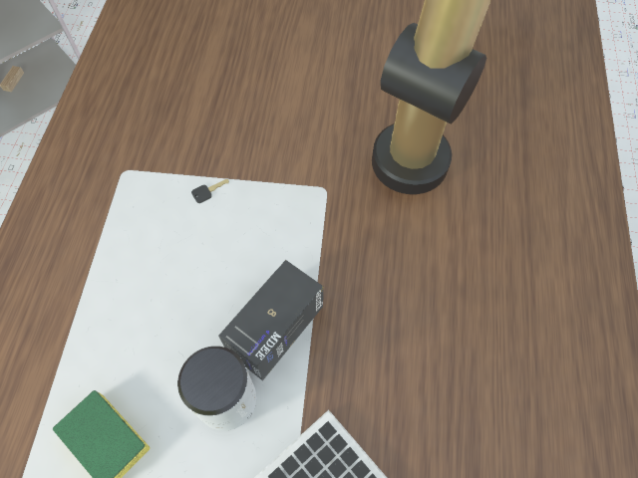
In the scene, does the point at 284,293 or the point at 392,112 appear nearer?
the point at 284,293

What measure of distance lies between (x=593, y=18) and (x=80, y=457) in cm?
107.6

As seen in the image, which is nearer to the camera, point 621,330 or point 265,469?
point 265,469

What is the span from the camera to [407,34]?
647 mm

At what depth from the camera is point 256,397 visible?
67.8cm

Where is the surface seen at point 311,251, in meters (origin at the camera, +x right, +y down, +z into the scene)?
(-0.011, 0.018, 0.773)

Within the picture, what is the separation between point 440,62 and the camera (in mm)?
625

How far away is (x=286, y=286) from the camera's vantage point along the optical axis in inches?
26.38

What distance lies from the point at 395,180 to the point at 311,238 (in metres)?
0.148

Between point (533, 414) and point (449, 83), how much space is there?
0.413 m

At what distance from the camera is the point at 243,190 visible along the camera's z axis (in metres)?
0.819

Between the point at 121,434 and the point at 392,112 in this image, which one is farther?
the point at 392,112

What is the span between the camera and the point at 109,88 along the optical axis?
91.2cm

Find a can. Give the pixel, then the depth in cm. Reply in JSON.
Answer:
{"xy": [217, 387], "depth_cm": 57.5}

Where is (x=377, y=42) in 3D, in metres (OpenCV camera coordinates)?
(0.103, -0.347, 0.965)

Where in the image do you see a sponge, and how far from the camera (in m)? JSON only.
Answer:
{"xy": [101, 437], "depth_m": 0.629}

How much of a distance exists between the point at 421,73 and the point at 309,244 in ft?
0.913

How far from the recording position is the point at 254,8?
3.293 feet

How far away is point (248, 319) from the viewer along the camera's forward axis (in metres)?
0.650
